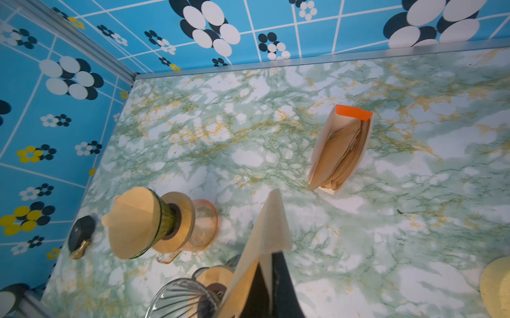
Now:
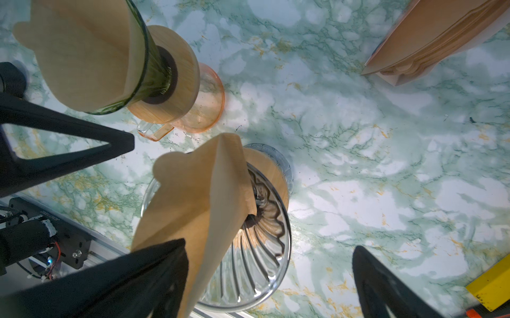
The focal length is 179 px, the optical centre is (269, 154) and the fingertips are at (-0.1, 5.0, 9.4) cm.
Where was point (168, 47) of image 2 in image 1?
[177, 202]
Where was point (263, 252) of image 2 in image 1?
out of view
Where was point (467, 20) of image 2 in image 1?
[348, 154]
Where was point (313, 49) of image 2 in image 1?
[273, 178]
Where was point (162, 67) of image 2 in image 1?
[172, 215]
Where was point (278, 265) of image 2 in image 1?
out of view
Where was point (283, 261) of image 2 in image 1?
out of view
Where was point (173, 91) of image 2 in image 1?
[178, 229]
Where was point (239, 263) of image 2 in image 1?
out of view
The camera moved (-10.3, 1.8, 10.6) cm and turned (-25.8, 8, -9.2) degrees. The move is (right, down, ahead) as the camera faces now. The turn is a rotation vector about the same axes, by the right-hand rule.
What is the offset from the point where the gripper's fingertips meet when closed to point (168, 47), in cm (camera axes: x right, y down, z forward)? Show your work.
Match in image 1: (177, 202)
Lens distortion: small, but non-square pixels can throw off triangulation
Estimated depth ≈ 19.3 cm
Right of the camera ≈ -11.1 cm
Down from the camera ≈ -10.9 cm
From the fingertips = (right, down, depth) − fingertips = (-11.1, -10.9, 19.3) − (-0.1, 5.0, 9.4) = (-11.0, -15.9, 9.9) cm
Would closing now pinch that exact spot? no
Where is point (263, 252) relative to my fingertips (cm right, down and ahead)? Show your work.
Match in image 1: out of view, so can't triangulate
Estimated depth ≈ 13.4 cm
Right of the camera ≈ -0.5 cm
Down from the camera ≈ 7.0 cm
From the fingertips = (right, down, depth) − fingertips = (-0.5, 7.0, 13.4) − (-0.1, 5.0, 9.4) = (-0.4, 2.0, 4.0) cm
Would closing now pinch that exact spot? no
